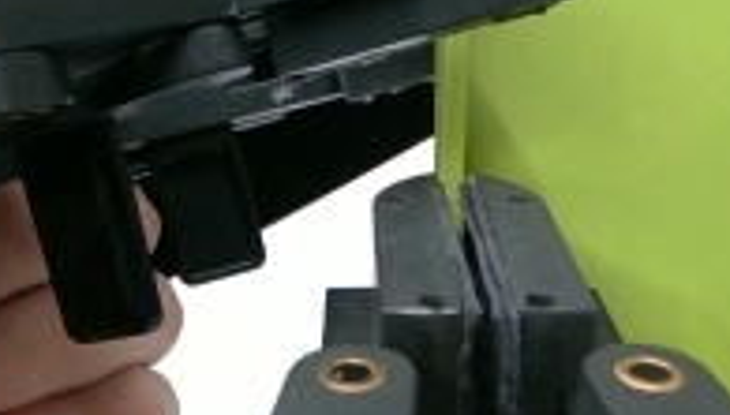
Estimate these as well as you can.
Can you estimate how far the spot at pixel (114, 248) is from the spot at pixel (342, 259) (centimeters)? Format: JSON
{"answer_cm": 29.0}
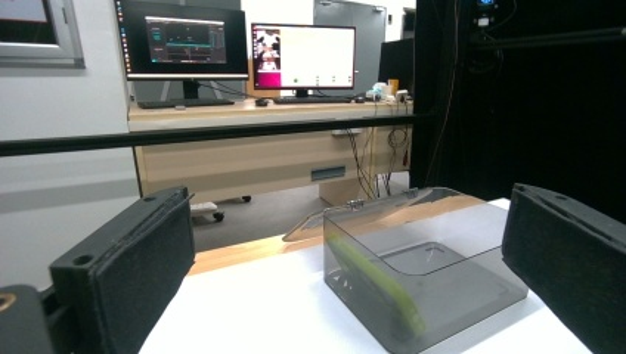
Can you estimate how far the spot at pixel (583, 120) is from the spot at pixel (374, 111) (centimeters)? Format: JSON
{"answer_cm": 88.5}
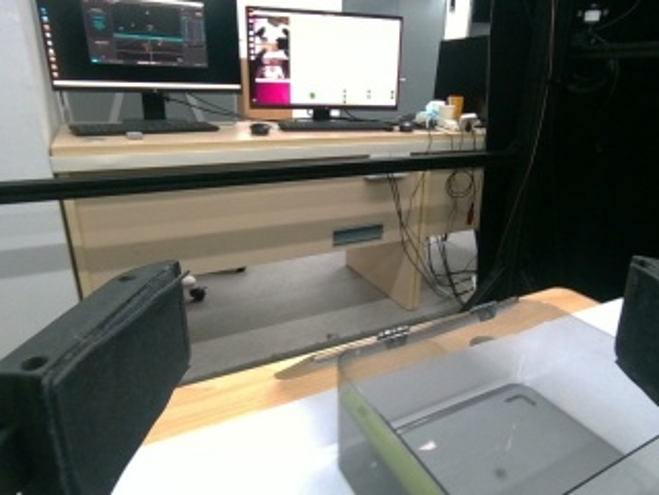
Can you estimate how far the spot at pixel (408, 135) is from the spot at pixel (552, 452) (centimeters)? Format: JSON
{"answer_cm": 137.5}
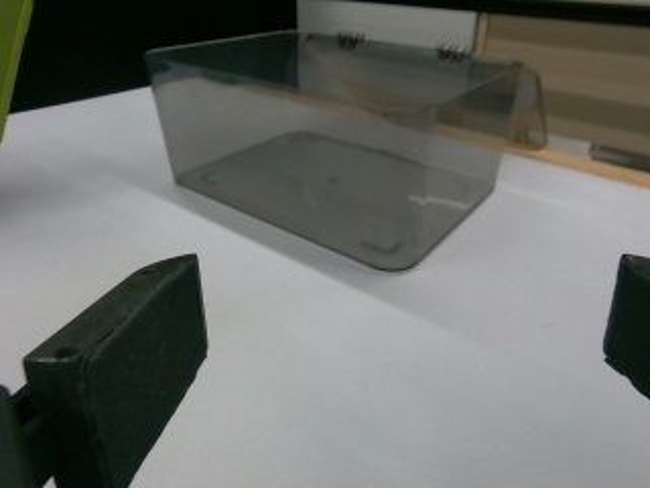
Can you estimate how far the spot at pixel (187, 230) is from the spot at pixel (181, 332) (centimeters)? Format: JSON
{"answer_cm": 23.4}
